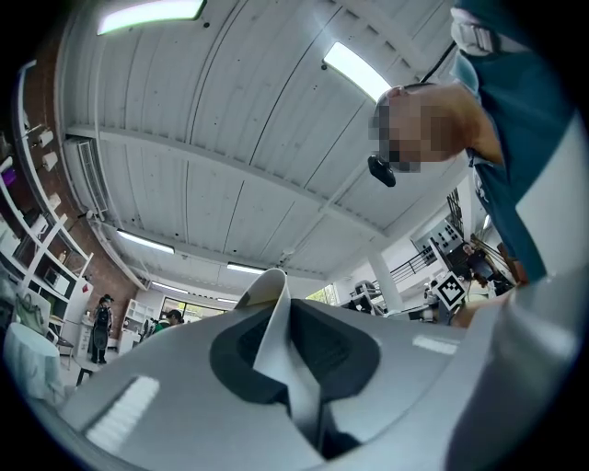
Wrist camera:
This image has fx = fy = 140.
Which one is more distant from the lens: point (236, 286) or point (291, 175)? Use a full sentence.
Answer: Between point (236, 286) and point (291, 175), the object deeper in the scene is point (236, 286).
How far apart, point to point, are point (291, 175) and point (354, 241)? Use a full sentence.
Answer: Measured point to point, point (291, 175) and point (354, 241) are 2.01 m apart.
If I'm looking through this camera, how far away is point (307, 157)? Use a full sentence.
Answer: Seen from the camera, point (307, 157) lies at a depth of 1.51 m.
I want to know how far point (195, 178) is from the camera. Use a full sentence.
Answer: Relative to the camera, point (195, 178) sits at a depth of 1.54 m.
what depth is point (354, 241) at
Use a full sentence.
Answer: By my estimate, point (354, 241) is 2.83 m from the camera.
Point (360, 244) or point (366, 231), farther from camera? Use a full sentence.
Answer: Measured from the camera, the farther of point (360, 244) and point (366, 231) is point (360, 244).
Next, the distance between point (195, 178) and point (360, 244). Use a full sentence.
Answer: A string stretched from point (195, 178) to point (360, 244) would measure 3.26 m.
